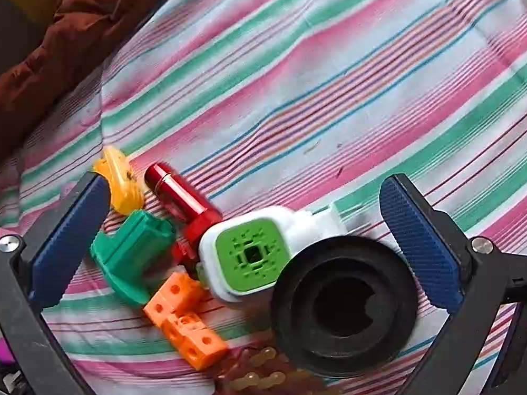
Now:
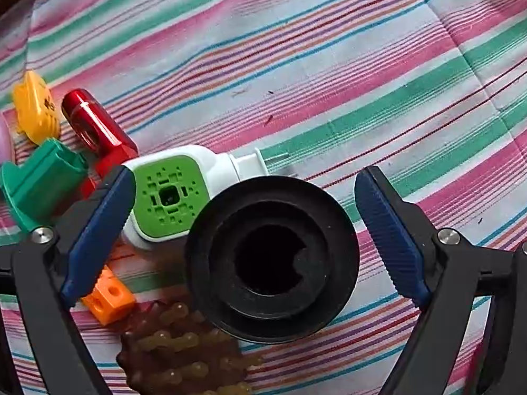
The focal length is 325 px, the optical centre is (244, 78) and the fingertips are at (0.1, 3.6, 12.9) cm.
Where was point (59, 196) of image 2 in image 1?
[150, 260]
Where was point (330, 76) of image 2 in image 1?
[393, 121]
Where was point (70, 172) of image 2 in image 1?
[159, 238]
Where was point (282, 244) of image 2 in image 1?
[355, 294]
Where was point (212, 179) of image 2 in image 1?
[291, 237]
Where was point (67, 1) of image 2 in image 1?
[134, 75]
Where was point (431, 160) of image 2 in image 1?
[494, 187]
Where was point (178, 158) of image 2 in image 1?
[260, 221]
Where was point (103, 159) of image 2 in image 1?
[189, 225]
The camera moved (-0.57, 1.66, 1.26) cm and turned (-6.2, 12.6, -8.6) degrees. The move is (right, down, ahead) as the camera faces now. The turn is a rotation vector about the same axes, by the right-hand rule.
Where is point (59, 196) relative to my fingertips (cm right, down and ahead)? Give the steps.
Same point in image 1: (150, 260)
Lens distortion: too large to triangulate
Depth ≈ 18.0 cm
Right of the camera ≈ -12.3 cm
Down from the camera ≈ 7.8 cm
From the fingertips = (right, down, depth) - fingertips = (-12.3, 7.8, 18.0) - (0.1, 3.6, 12.9) = (-12.4, 4.2, 5.1) cm
Would closing now pinch that exact spot? no
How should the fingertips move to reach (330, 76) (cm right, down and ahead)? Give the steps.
Same point in image 1: (393, 121)
Lens distortion: too large to triangulate
Depth ≈ 18.9 cm
Right of the camera = (x - centre x) × depth / focal length = (330 - 244) × 18.9 / 325 = 5.0 cm
Down from the camera = (y - centre y) × depth / focal length = (76 - 78) × 18.9 / 325 = -0.1 cm
From the fingertips = (right, down, depth) - fingertips = (5.0, -0.1, 18.9) - (0.1, 3.6, 12.9) = (4.9, -3.7, 6.0) cm
Would closing now pinch that exact spot? no
